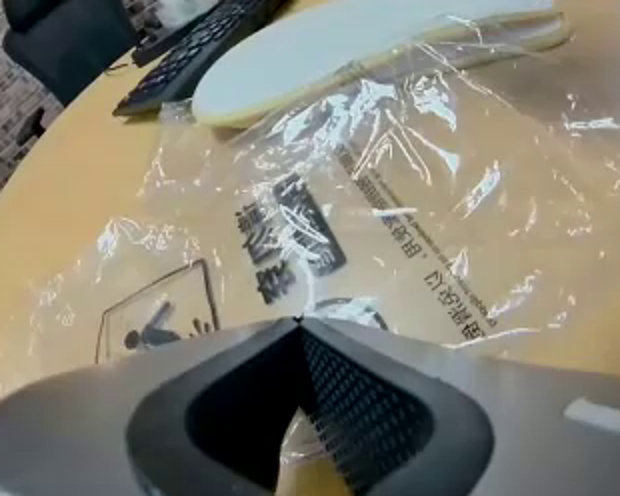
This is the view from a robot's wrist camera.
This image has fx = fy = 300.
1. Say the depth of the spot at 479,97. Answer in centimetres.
~14.1 centimetres
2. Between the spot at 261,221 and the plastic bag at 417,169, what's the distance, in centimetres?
~8.3 centimetres
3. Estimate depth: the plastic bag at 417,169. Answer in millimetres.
~137 millimetres
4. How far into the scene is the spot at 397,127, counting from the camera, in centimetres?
~15.1 centimetres
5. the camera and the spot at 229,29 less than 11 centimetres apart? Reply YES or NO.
NO
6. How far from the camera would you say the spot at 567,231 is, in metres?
~0.101 metres
